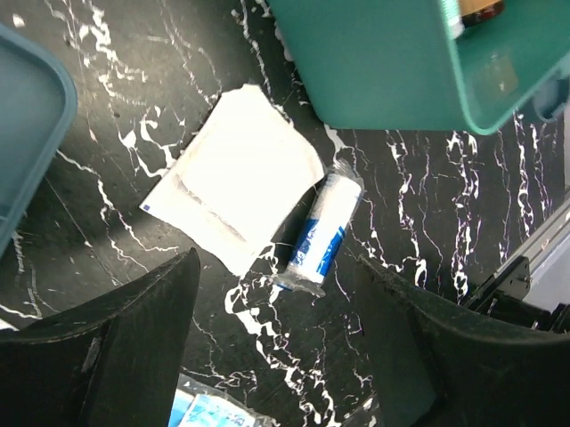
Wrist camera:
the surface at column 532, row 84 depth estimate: 20 cm
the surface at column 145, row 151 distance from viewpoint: 21 cm
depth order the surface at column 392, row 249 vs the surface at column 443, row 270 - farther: the surface at column 443, row 270
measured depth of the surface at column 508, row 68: 23 cm
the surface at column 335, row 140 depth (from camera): 29 cm
